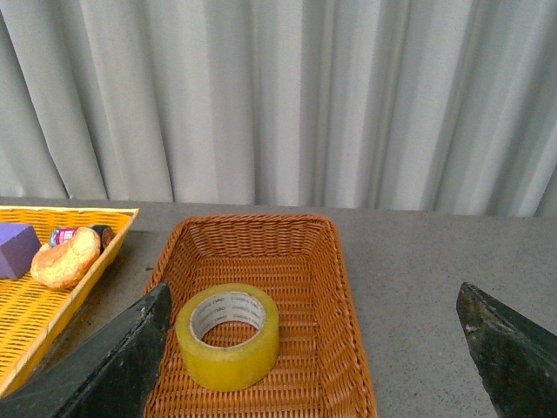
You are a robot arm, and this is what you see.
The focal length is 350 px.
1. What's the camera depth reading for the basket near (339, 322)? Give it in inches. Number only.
15.1
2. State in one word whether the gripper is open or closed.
Open
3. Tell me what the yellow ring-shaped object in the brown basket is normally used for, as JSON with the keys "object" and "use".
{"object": "roll of tape", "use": "sticking or sealing things together"}
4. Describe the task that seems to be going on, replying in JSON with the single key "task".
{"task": "moving items between the yellow container and the brown basket"}
